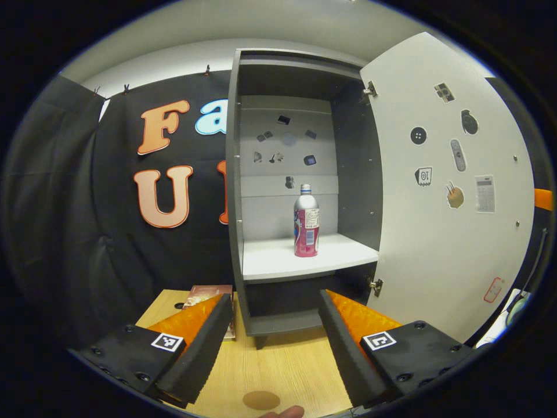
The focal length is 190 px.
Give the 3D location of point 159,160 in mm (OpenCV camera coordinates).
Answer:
(-585, -276, 755)

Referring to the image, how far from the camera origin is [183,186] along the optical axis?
785mm

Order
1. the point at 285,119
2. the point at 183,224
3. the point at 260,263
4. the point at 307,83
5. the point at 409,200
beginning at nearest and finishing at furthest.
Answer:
the point at 409,200 → the point at 260,263 → the point at 307,83 → the point at 285,119 → the point at 183,224

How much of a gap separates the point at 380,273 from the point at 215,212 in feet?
2.354

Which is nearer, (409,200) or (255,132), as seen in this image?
(409,200)

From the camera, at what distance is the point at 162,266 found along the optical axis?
2.611 feet

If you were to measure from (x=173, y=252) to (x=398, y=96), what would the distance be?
1097 mm

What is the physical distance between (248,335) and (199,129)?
0.978 metres

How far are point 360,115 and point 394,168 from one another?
256 mm

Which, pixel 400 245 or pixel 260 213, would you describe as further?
pixel 260 213

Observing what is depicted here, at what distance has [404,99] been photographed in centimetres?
26.6

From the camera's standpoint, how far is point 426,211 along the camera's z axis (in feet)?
0.889

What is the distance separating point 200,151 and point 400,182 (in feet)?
2.698

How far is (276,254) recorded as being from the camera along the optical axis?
0.487 m

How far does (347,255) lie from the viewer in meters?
0.438

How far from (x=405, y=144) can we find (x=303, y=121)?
463mm

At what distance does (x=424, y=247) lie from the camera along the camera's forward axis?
270mm

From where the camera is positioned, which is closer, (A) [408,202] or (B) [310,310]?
(A) [408,202]

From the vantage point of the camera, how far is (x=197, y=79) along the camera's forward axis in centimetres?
76.6

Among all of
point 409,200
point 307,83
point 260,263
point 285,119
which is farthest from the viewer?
point 285,119

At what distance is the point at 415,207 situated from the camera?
0.991 feet

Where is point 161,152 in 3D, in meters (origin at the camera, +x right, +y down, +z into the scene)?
(-0.580, -0.321, 0.755)

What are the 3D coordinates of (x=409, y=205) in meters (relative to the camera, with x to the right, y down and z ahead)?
(0.276, -0.010, 0.319)
